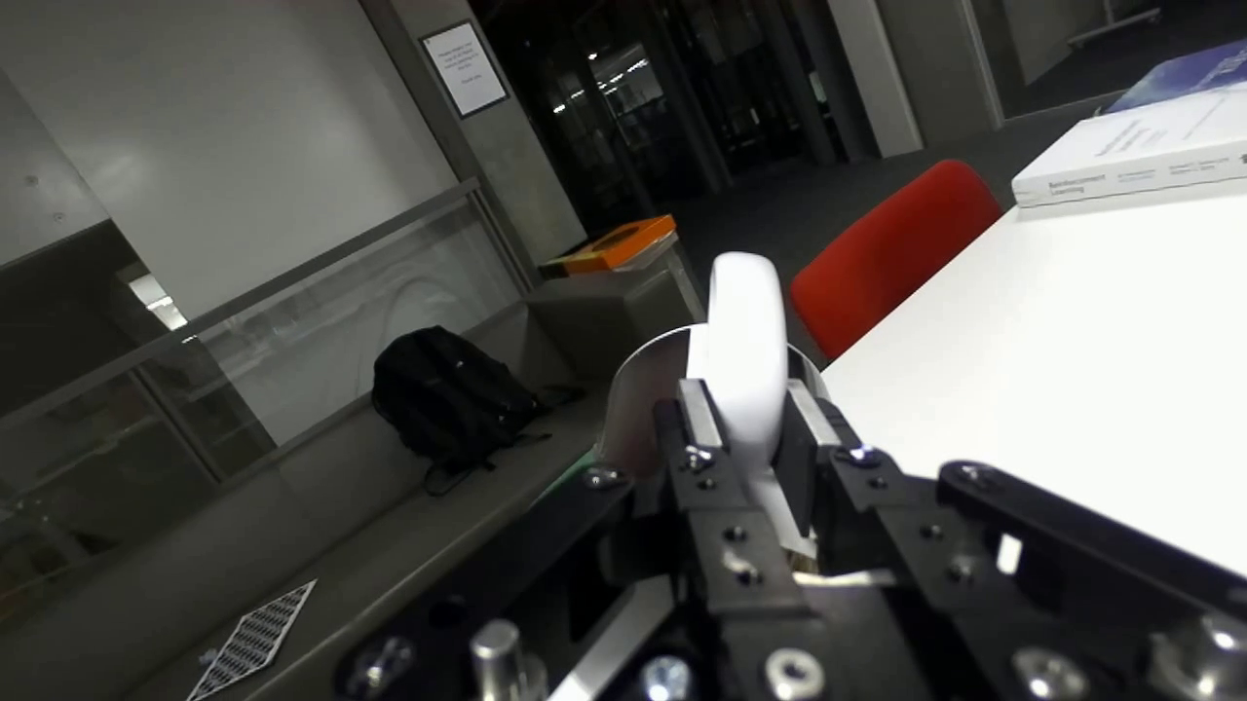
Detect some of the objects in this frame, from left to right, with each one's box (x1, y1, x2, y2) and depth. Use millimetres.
- grey sofa: [0, 271, 693, 701], 1840 mm
- checkered calibration board: [187, 580, 317, 701], 1482 mm
- black backpack: [371, 326, 548, 496], 1840 mm
- framed paper sign: [421, 20, 508, 118], 2475 mm
- orange book: [541, 215, 675, 278], 2268 mm
- red chair: [790, 161, 1001, 359], 950 mm
- white book: [1012, 84, 1247, 207], 685 mm
- blue book: [1103, 40, 1247, 114], 829 mm

